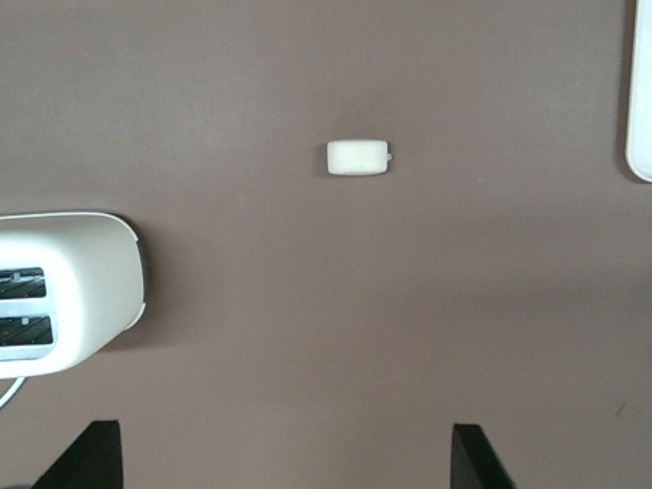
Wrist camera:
From the camera, how far is the point at [375, 332]?
636 millimeters

depth from camera for the point at [537, 392]
644 millimeters

For the log: distance between the point at [479, 304] and the point at [375, 332]?
121 millimeters

